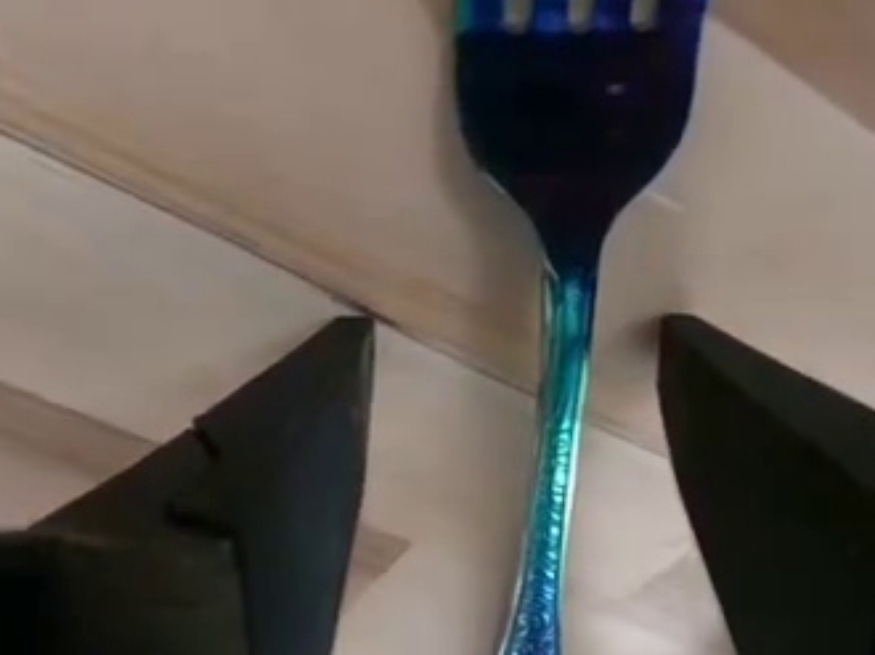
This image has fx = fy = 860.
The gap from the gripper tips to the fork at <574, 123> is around 32mm.
